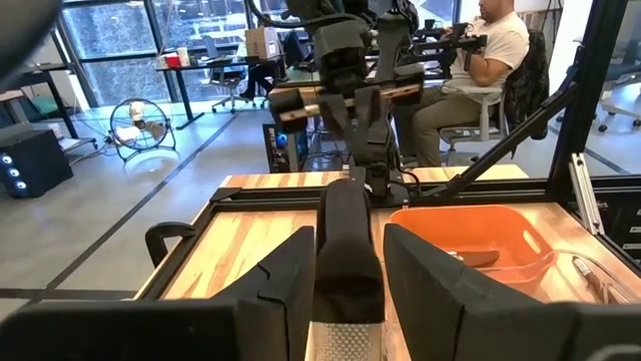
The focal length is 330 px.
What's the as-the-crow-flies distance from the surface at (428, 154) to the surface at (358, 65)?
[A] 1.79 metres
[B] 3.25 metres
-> A
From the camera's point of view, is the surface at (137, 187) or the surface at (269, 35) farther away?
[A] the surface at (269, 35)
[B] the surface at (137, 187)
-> A
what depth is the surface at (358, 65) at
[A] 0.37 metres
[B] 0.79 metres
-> A
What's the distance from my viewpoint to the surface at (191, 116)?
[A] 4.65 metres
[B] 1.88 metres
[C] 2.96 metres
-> A
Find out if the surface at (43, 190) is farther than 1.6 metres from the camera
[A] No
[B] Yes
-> B
